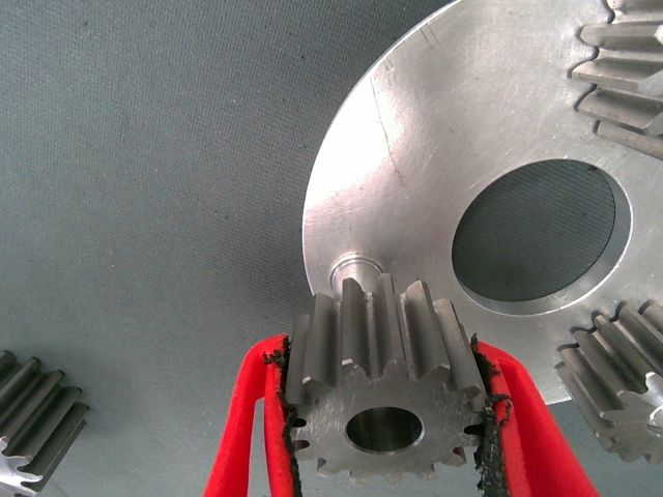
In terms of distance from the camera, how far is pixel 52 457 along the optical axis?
0.15 meters

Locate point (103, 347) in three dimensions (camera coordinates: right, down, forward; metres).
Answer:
(-0.088, 0.035, 0.150)

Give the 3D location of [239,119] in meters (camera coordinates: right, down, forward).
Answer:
(-0.027, -0.037, 0.111)

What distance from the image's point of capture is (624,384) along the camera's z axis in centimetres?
11.6

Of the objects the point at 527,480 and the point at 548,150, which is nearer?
the point at 527,480

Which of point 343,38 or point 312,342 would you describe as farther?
point 343,38

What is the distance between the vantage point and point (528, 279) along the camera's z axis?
13.3 centimetres

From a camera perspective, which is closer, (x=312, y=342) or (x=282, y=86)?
(x=312, y=342)

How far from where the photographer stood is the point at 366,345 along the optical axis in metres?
0.08

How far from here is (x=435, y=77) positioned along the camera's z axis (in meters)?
0.10

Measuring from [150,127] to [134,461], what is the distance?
0.506 feet

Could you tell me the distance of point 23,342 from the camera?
0.15 metres

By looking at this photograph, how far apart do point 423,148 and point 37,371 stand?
0.537 feet

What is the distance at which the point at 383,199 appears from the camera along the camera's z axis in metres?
0.11

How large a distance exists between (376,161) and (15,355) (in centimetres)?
15.6

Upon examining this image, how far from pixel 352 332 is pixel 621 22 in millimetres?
88

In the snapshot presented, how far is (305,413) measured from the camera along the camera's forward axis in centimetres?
7.8

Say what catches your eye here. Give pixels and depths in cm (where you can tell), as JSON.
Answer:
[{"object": "little peg", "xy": [353, 270]}, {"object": "smaller gear", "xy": [377, 392], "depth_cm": 7.5}, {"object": "round metal plate", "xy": [435, 156], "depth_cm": 10.6}]
